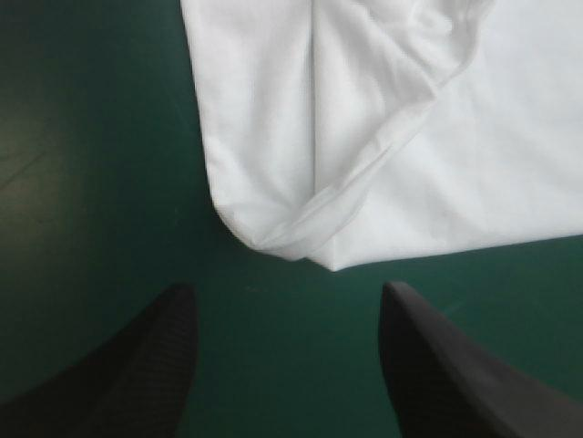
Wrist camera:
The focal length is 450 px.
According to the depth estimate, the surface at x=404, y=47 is 20.0 cm from the camera.
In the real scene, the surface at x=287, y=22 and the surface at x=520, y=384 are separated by 16.2 cm, point to point.
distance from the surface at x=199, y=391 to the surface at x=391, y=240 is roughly 11.5 cm
